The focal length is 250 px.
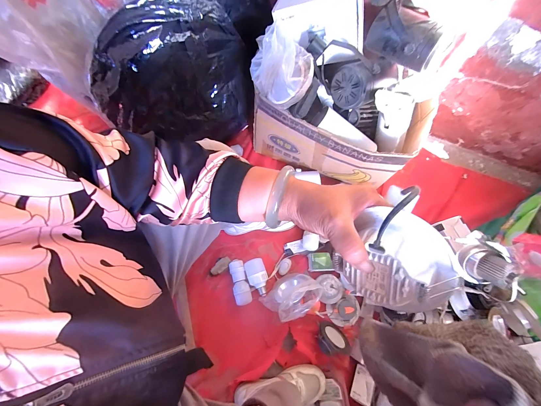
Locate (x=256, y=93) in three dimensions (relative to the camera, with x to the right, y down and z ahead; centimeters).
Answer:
(-3.7, -28.7, 65.0)

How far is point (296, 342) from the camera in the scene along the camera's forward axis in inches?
27.39

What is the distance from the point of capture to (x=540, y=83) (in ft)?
2.07

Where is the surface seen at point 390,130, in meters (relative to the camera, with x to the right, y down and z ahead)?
(0.314, -0.189, 0.650)

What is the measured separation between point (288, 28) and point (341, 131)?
27.3 centimetres

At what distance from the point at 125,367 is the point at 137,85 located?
2.190ft

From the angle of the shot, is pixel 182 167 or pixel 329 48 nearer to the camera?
pixel 182 167

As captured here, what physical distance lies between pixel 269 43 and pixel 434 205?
0.72 metres

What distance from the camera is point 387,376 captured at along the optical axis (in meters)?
0.21

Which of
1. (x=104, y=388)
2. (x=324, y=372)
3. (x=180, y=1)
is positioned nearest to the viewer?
(x=104, y=388)

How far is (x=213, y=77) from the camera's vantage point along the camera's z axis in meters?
0.73

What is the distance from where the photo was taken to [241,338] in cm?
71.8

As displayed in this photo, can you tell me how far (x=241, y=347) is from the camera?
0.71 metres

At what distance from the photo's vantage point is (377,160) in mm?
623

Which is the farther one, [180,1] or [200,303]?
[200,303]

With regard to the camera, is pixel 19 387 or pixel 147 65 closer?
pixel 19 387

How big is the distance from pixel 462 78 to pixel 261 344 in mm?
938

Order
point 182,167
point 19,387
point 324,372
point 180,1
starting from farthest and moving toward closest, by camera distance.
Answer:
point 324,372, point 180,1, point 182,167, point 19,387

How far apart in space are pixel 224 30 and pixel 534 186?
45.13 inches

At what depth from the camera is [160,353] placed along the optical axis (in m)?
0.23

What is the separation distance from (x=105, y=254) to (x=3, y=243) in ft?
0.27

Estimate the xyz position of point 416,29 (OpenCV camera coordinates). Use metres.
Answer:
(0.310, -0.367, 0.526)

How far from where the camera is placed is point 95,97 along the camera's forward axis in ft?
2.16
